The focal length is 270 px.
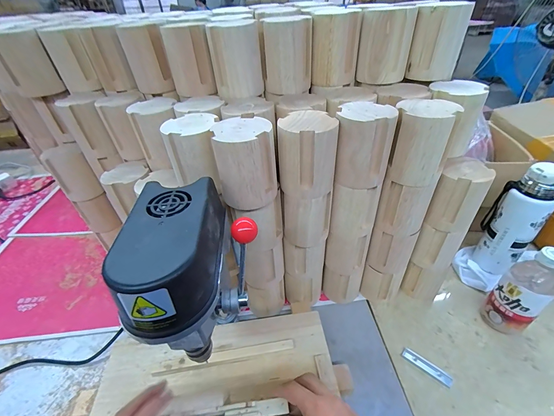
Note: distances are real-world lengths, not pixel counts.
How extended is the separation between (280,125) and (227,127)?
6.7cm

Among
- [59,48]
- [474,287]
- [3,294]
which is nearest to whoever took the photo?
[59,48]

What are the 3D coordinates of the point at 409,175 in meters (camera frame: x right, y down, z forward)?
(0.183, -0.044, 0.368)

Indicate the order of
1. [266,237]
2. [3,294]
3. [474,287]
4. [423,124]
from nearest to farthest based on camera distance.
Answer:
1. [423,124]
2. [266,237]
3. [474,287]
4. [3,294]

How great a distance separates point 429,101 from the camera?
359 mm

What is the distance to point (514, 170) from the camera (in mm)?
553

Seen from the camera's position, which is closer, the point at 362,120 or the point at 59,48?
the point at 362,120

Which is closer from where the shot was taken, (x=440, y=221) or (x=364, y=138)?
(x=364, y=138)

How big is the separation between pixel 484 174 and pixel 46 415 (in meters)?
0.799

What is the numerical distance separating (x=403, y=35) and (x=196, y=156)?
0.353m

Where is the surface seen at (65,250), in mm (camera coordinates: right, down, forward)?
(-603, 122, 756)

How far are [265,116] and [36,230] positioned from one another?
0.914 metres

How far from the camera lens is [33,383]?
0.486m

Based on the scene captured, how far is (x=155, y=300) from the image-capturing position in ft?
0.683

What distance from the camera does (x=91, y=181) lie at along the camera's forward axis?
1.841 ft

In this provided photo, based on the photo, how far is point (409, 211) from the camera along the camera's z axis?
15.94 inches

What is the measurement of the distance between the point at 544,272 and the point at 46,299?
0.999 metres

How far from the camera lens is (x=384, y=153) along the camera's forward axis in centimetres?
35.4

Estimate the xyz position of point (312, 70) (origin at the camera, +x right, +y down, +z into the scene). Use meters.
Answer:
(0.059, -0.226, 0.438)

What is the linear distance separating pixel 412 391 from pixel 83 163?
0.733 m

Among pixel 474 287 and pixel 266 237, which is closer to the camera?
pixel 266 237

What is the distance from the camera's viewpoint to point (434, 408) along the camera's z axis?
1.359 ft

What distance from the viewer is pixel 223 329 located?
50.3 cm
